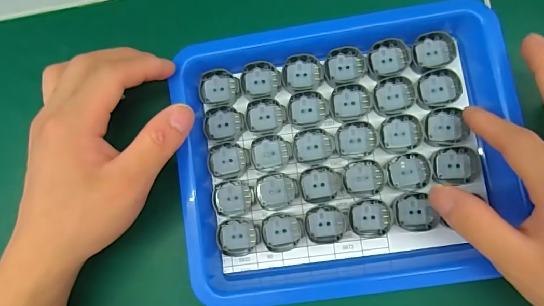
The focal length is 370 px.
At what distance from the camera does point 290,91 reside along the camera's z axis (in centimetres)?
25.9

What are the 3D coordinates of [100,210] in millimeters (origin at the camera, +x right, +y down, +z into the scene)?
(-91, 31, 199)

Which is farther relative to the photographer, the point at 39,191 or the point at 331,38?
the point at 331,38

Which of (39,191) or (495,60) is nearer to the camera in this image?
(39,191)

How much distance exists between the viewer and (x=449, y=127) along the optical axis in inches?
9.80

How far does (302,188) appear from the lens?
0.251m

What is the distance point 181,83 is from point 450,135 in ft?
0.600

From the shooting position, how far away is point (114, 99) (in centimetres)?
20.9

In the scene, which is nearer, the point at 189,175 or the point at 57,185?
the point at 57,185

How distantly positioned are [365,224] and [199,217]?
0.109 metres

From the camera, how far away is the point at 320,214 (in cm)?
24.8

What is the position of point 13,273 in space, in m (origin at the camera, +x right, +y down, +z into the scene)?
(-0.138, 0.065, 0.200)

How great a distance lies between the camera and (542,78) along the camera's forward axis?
21.0cm

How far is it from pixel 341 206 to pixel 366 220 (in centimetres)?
1.9

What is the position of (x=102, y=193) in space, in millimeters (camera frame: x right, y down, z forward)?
(-89, 21, 196)

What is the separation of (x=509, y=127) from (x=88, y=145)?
229 mm

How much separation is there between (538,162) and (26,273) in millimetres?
270

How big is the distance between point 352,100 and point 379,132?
0.028 metres

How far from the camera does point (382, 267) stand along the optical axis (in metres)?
0.249

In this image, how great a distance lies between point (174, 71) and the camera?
24.5 centimetres

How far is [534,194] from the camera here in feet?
0.614
